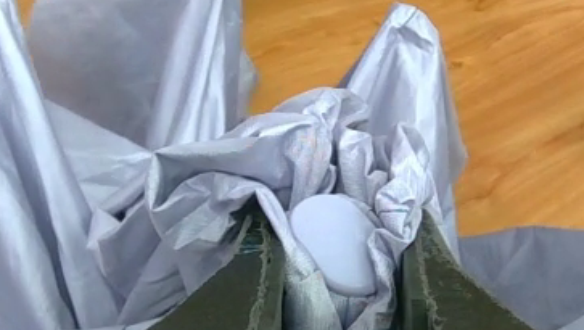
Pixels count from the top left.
Tell me how far it is between the small smooth lavender knob at pixel column 337, row 242 and the spot at column 271, row 97. (Unit: cm) Leave out the unit. 44.5
Tell me how far it is between the spot at column 467, row 173 and the spot at column 340, row 227. (Unit: cm) Leave out the unit. 45.2
Tell me how far it is between the spot at column 478, row 155 and the spot at column 316, row 198. (Unit: cm) Leave out the unit. 46.9
Tell me how far it is between the spot at column 232, row 231 and the spot at column 570, row 150. (Unit: cm) Leave out the unit. 53.4
Range to the small smooth lavender knob at pixel column 337, row 242 in cm? Leave out the unit. 12.1
how far away is the spot at column 570, row 150 from the camera in this shot
(Unit: cm) Leave out the unit. 59.8
